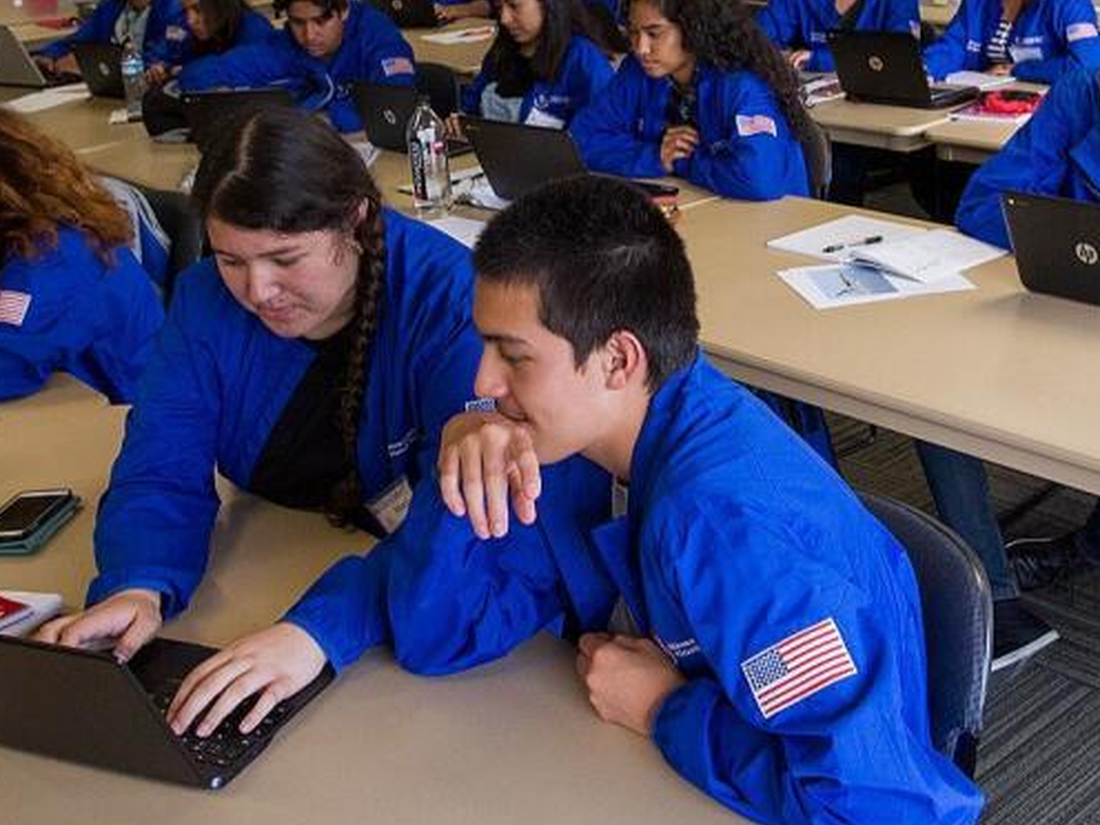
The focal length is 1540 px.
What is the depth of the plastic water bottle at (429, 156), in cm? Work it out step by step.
Opposite edges: (424, 101), (433, 209)
True span ≈ 27.6 cm
Span in the image = √((433 - 424)² + (209 - 101)²) = 108 px
Depth = focal length × true span / span in the image = 1540 × 27.6 / 108 = 393.6 cm
